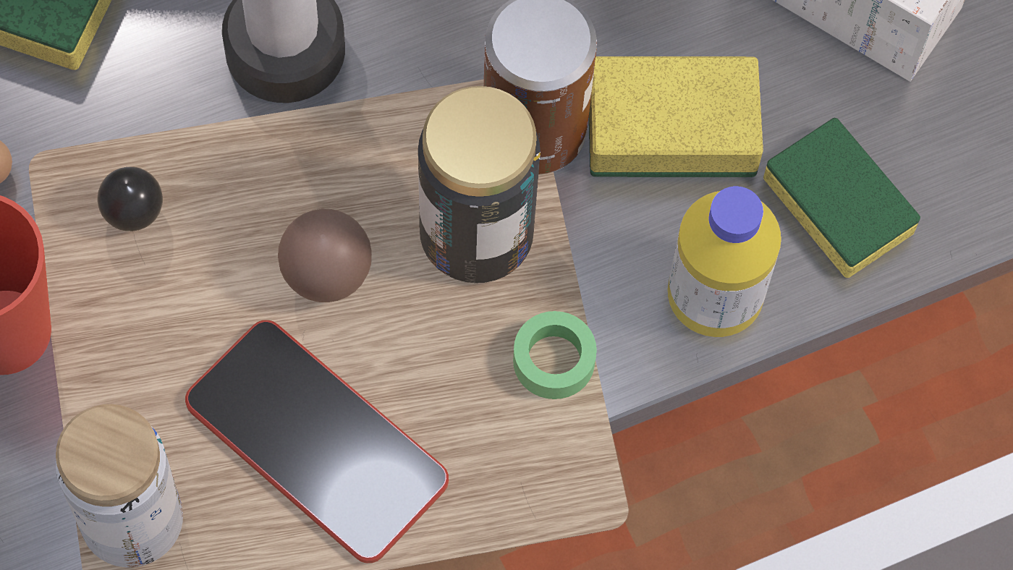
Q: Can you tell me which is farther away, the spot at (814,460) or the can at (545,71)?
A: the spot at (814,460)
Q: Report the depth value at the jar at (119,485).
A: roughly 4.5 feet
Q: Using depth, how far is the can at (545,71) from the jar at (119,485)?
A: roughly 1.1 feet
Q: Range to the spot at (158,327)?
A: roughly 5.0 feet
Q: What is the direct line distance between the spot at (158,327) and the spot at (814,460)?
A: roughly 3.5 feet
